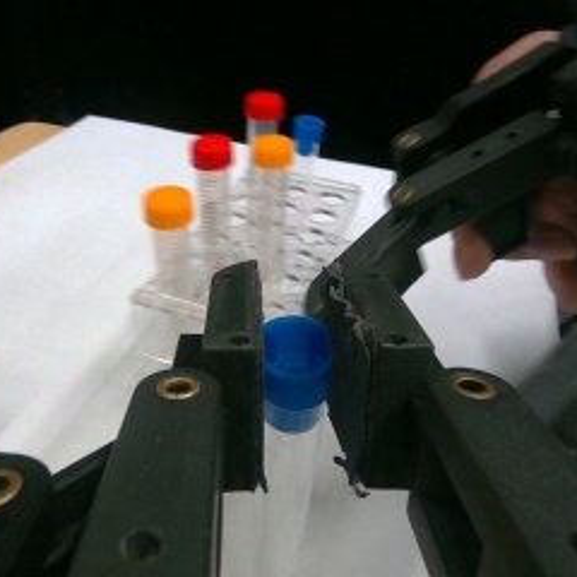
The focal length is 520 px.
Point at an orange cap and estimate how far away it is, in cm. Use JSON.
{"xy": [169, 198], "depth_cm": 22.0}
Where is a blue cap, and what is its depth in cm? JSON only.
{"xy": [296, 335], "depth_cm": 9.5}
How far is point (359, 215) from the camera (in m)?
0.452
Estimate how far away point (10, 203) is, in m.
0.452
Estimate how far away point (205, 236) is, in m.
0.280
